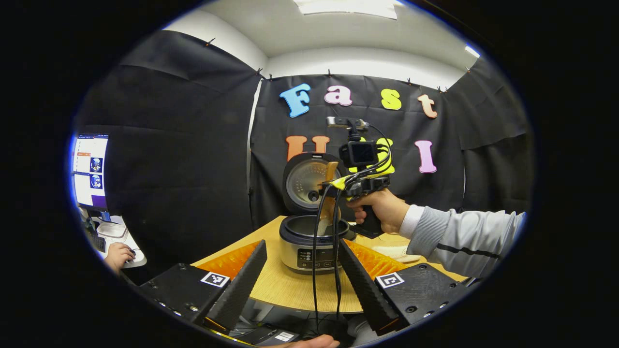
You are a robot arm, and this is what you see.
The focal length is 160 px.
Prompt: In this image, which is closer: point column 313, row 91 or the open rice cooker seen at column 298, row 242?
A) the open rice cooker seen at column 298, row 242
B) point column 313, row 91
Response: A)

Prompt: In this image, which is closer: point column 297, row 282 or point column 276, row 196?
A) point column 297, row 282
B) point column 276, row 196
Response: A)

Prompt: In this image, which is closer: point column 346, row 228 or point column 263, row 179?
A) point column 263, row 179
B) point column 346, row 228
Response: B)

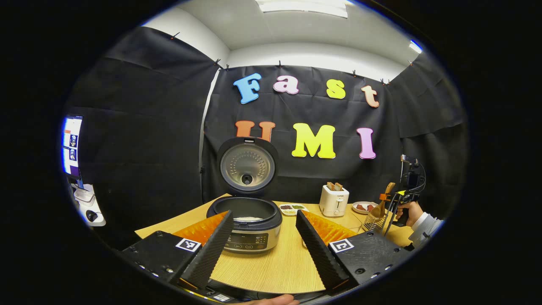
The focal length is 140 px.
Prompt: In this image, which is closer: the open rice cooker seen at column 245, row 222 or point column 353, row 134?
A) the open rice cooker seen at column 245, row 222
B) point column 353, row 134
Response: A)

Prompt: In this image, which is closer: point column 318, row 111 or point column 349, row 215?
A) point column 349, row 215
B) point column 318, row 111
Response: A)

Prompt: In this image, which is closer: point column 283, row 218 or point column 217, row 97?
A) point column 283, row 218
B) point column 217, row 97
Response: A)

